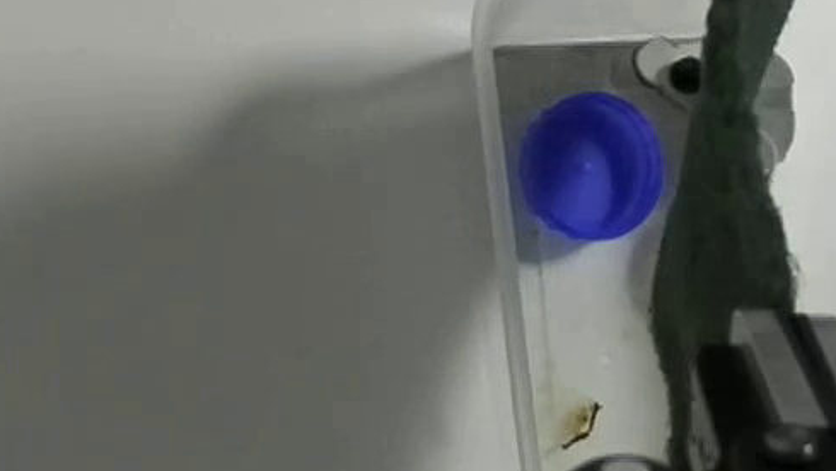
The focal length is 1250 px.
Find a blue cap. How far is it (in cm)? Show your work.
Location: (589, 159)
Edge pixels: (591, 93), (591, 239)
Size in pixels = 239 - 93 = 146 px
Real size ~ 3.8 cm
Depth = focal length * real size / size in pixels = 1250 * 3.8 / 146 = 32.5 cm
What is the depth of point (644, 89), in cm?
34.2
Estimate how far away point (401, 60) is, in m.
0.317
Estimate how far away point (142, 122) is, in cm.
29.5
